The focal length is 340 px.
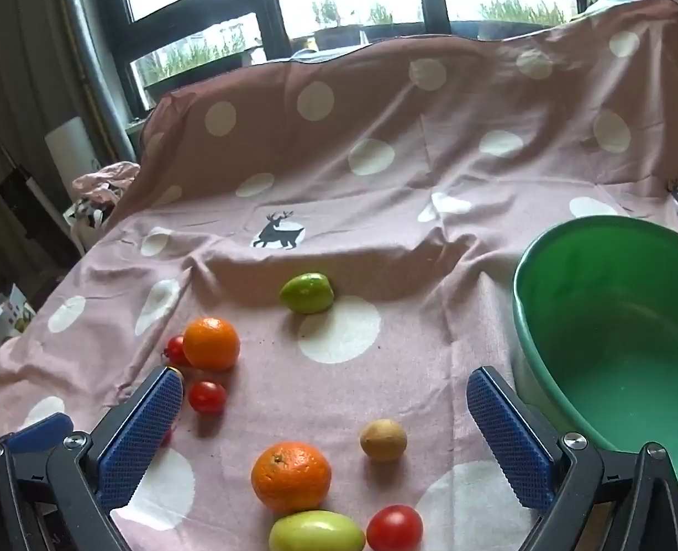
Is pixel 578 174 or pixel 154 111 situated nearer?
pixel 578 174

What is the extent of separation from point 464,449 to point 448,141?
1.538 feet

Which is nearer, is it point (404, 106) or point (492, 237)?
point (492, 237)

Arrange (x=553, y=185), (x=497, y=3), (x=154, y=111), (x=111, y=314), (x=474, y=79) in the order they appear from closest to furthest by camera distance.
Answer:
(x=111, y=314)
(x=553, y=185)
(x=474, y=79)
(x=154, y=111)
(x=497, y=3)

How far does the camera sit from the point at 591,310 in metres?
0.240

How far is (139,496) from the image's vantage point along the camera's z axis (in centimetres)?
16.9

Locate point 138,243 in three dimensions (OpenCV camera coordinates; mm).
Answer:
(-306, -48, 455)

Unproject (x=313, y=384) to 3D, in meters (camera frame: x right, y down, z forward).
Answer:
(-0.019, 0.083, 0.251)

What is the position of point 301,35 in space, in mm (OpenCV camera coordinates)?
(-133, -903, 1046)

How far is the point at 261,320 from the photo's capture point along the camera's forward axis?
0.312 meters

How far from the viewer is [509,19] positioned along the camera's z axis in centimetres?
88.3

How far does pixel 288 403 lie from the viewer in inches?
9.38

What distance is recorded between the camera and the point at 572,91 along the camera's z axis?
0.446 meters

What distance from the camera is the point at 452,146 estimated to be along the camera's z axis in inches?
19.64

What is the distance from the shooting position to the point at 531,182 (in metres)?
0.441

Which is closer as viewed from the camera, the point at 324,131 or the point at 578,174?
the point at 578,174

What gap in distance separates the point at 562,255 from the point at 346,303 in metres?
0.195

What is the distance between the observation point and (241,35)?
3.303ft

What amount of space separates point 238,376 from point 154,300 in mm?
135

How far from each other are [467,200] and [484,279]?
196mm

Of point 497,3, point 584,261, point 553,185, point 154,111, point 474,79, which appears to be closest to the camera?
point 584,261

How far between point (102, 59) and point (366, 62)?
110.2 cm

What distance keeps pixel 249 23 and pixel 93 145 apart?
723 mm
